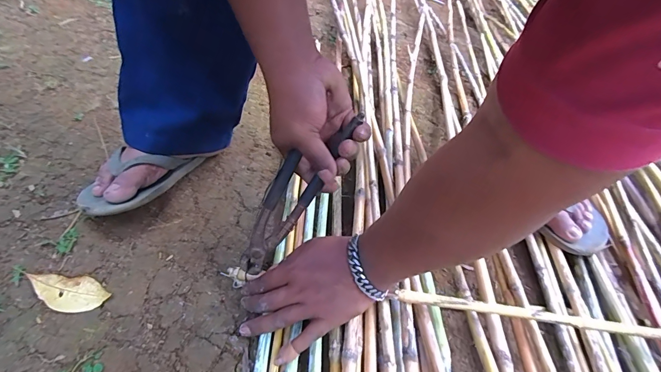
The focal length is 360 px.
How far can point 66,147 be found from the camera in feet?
1.895

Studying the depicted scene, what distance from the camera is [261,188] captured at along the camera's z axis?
584 mm

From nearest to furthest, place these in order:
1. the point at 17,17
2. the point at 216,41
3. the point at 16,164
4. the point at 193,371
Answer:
the point at 193,371
the point at 216,41
the point at 16,164
the point at 17,17

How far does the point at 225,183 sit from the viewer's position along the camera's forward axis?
1.900 ft

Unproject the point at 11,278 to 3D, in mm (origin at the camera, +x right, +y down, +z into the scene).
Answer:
(-388, 112, 413)

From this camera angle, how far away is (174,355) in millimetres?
378

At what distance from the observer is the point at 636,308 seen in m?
0.536

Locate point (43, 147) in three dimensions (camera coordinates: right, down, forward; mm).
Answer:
(-469, -62, 568)

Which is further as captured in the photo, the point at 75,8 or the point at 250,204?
the point at 75,8

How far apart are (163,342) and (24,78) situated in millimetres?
645

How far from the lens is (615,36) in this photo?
153mm

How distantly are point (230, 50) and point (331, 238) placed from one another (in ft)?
0.867

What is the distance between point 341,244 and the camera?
15.58 inches

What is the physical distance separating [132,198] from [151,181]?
0.041 meters

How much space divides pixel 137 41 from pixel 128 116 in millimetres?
110

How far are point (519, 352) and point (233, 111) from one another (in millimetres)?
489

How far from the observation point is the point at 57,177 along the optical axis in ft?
1.724

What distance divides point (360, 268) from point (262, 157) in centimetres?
33.0

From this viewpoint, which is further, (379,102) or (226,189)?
(379,102)

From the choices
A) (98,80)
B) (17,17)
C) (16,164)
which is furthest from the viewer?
(17,17)

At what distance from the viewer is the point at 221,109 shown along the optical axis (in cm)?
50.0

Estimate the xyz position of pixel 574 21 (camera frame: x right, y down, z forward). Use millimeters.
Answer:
(104, -70, 166)

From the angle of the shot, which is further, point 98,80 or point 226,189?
point 98,80
